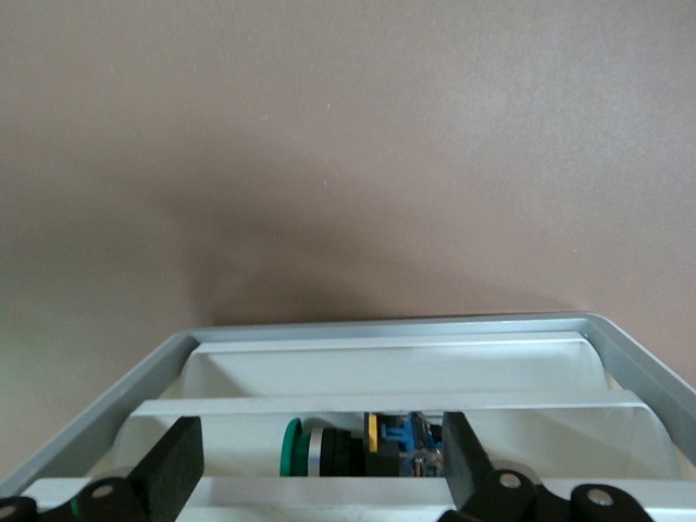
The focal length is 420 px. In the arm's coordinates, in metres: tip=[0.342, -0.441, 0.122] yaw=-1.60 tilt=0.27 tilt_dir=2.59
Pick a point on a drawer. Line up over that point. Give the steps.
Drawer: pixel (393, 401)
Where the gripper would land: (361, 299)
Error right in the image ≈ 0.025 m
Error up in the image ≈ -0.013 m
Image right, in the arm's axes = (cos(yaw), sin(yaw)) = (cos(-1.60), sin(-1.60)) = (-0.029, -1.000)
Image up, in the arm's axes = (-sin(yaw), cos(yaw)) = (1.000, -0.029)
Move = error right × image right + error up × image up = 0.025 × (-0.029, -1.000) + (-0.013) × (1.000, -0.029) = (-0.014, -0.025) m
Target = tip + move = (0.342, -0.441) + (-0.014, -0.025) = (0.328, -0.466) m
Length of the move = √((-0.014)² + (-0.025)²) = 0.029 m
Already lined up (within 0.02 m)? 0.029 ≥ 0.02, so no
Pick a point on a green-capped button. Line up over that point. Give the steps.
Green-capped button: pixel (353, 447)
Where the gripper would land: (361, 299)
Error right in the image ≈ 0.010 m
Error up in the image ≈ -0.025 m
Image right, in the arm's axes = (cos(yaw), sin(yaw)) = (cos(-1.60), sin(-1.60)) = (-0.029, -1.000)
Image up, in the arm's axes = (-sin(yaw), cos(yaw)) = (1.000, -0.029)
Move = error right × image right + error up × image up = 0.010 × (-0.029, -1.000) + (-0.025) × (1.000, -0.029) = (-0.025, -0.009) m
Target = tip + move = (0.342, -0.441) + (-0.025, -0.009) = (0.317, -0.450) m
Length of the move = √((-0.025)² + (-0.009)²) = 0.027 m
Already lined up (within 0.02 m)? 0.027 ≥ 0.02, so no
